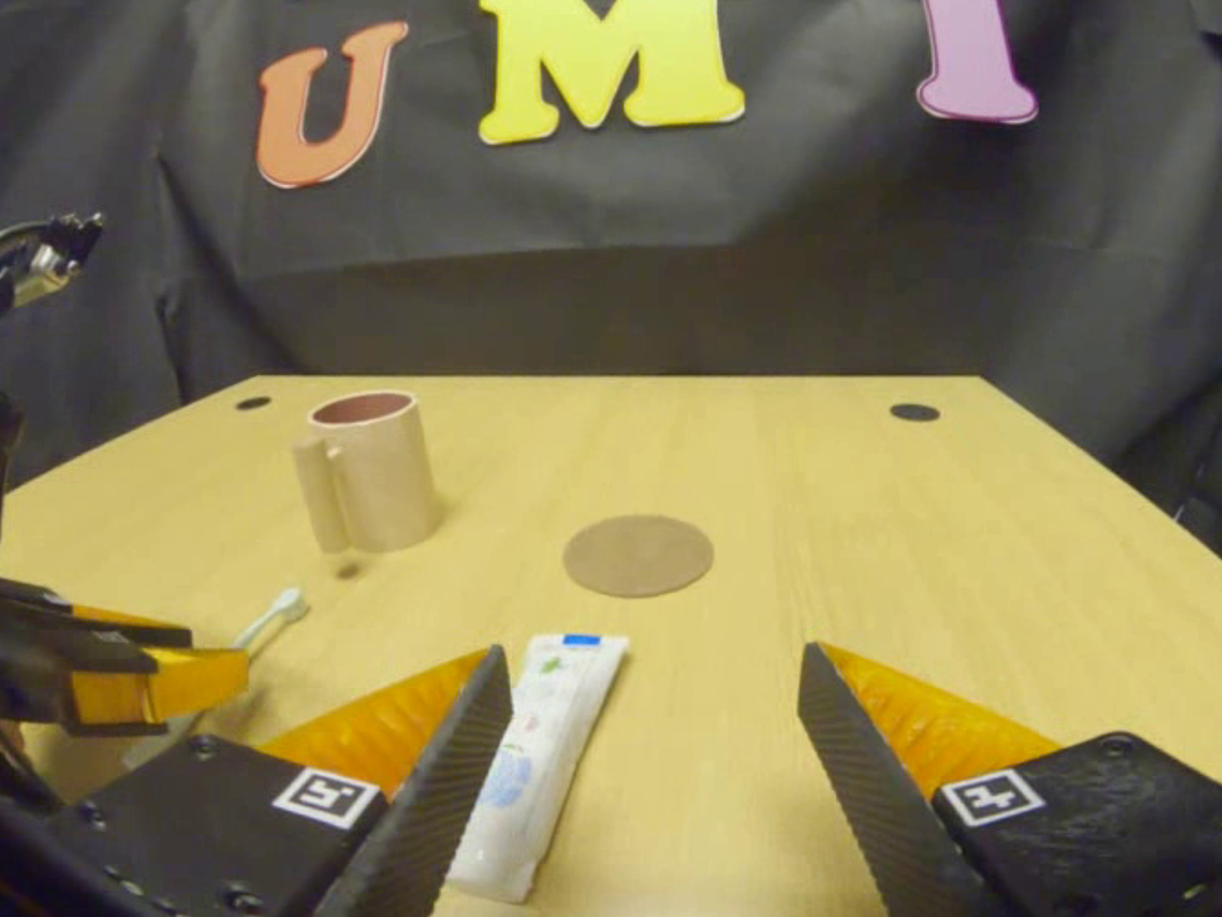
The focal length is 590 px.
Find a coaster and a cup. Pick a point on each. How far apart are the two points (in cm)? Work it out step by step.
Coaster: pixel (637, 557), depth ≈ 33.5 cm
Cup: pixel (361, 456), depth ≈ 31.9 cm
Offset across the image ≈ 17.9 cm
Depth offset = 33.5 − 31.9 = 1.6 cm
Distance = √(offset across the image² + depth offset²) = √(17.9² + 1.6²) = 18.0 cm
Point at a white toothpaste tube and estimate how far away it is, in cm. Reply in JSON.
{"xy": [573, 661], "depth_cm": 22.2}
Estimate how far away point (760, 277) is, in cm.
66.5
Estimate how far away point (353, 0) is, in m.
0.689
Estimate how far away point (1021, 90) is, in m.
0.500
